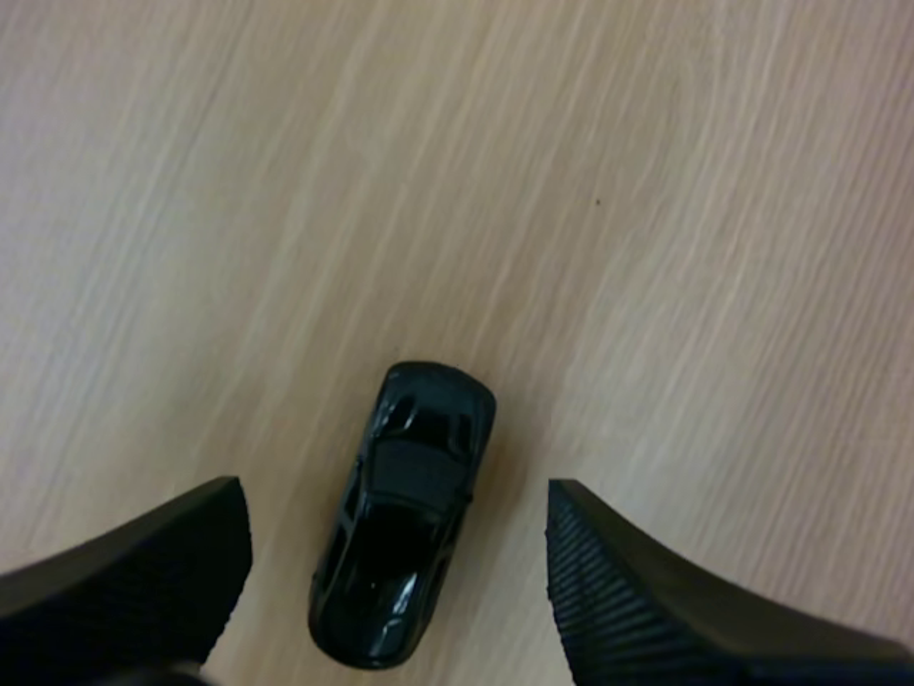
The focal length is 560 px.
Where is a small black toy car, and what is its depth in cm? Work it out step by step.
Position in the image: (403, 516)
Edge pixels: (344, 497), (457, 536)
Apparent span = √((457 - 344)² + (536 - 497)²) = 120 px
True span ≈ 2.7 cm
Distance from the camera = focal length × true span / apparent span = 560 × 2.7 / 120 = 12.6 cm
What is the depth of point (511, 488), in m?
0.143
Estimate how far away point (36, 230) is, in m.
0.134
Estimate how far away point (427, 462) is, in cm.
12.2
